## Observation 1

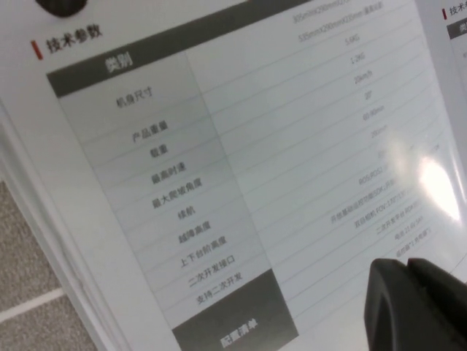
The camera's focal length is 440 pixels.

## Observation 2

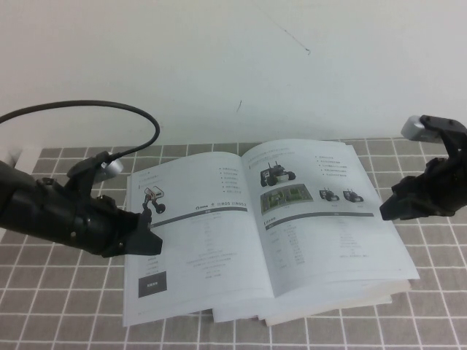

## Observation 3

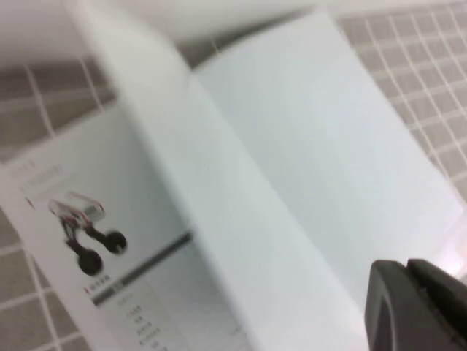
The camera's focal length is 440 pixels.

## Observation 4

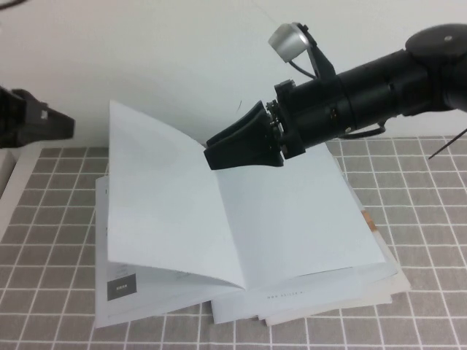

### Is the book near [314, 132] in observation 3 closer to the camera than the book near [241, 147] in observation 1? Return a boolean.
false

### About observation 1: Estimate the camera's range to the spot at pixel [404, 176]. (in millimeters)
207 mm

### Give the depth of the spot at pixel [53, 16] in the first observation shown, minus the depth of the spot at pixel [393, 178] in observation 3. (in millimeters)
-361 mm

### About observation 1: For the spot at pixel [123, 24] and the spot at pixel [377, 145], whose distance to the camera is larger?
the spot at pixel [377, 145]

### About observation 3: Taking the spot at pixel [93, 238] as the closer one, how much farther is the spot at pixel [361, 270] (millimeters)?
73 mm

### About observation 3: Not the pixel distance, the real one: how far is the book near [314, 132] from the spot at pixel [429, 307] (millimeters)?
414 mm

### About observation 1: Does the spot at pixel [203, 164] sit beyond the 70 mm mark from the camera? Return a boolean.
true

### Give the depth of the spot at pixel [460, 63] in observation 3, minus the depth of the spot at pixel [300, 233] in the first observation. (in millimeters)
524 mm

